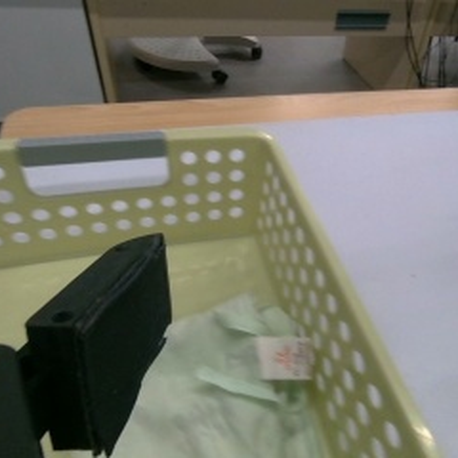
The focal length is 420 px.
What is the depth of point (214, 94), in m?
1.67
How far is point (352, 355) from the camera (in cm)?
17.5
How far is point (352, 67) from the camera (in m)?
2.02
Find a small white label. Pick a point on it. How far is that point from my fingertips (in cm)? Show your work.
Where the fingertips would meet: at (327, 256), depth ~ 11.4 cm
Small white label: at (285, 352), depth ~ 20.8 cm
Forward = object depth - fingertip depth = 20.8 - 11.4 = 9.4 cm
Right of the fingertips ~ -1.3 cm
Down from the fingertips ~ 5.4 cm
Total distance = sqrt(forward**2 + right**2 + down**2) = sqrt(9.4**2 + (-1.3)**2 + 5.4**2) = 10.9 cm
